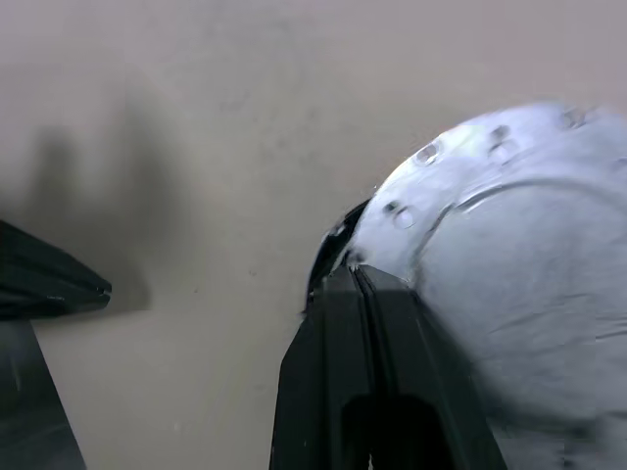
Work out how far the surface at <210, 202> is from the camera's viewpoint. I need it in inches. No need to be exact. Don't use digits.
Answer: Seven inches.
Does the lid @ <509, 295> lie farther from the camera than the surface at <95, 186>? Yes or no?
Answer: No.
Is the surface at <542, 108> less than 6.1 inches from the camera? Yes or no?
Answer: Yes.
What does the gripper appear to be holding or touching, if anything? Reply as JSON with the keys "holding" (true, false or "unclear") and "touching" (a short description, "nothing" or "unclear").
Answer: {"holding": false, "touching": "unclear"}
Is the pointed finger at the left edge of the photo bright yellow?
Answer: No, the pointed finger at the left edge is black.
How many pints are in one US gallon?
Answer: Eight pints
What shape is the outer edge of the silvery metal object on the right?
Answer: Its visible outer edge is curved, like part of a circle.
